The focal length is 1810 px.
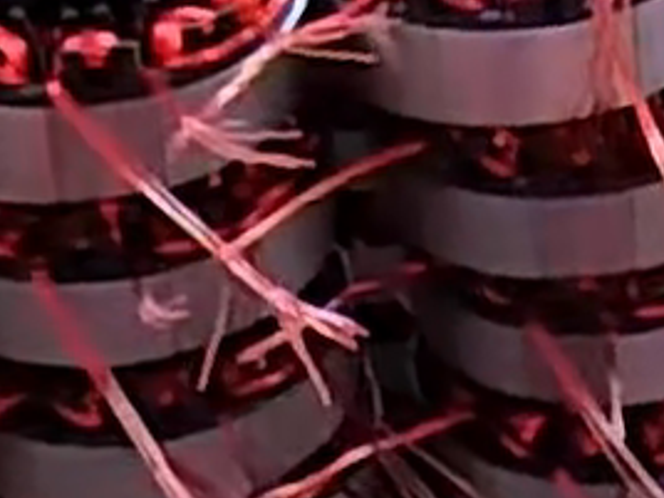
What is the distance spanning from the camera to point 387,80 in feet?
1.160

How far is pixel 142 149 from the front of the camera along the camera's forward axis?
31.6 centimetres

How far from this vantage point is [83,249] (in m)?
0.344

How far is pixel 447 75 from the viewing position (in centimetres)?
35.5

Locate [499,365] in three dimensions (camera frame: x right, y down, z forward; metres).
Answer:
(0.037, 0.026, 0.399)

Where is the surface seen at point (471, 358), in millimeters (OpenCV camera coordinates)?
(31, 24, 399)

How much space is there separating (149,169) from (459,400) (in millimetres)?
123

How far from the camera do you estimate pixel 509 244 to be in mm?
371

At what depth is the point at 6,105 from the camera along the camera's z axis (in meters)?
0.323

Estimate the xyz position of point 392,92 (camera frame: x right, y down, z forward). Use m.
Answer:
(0.012, -0.030, 0.354)

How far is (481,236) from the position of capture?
1.219ft

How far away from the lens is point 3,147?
32.5 cm

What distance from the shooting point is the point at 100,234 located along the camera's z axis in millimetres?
344
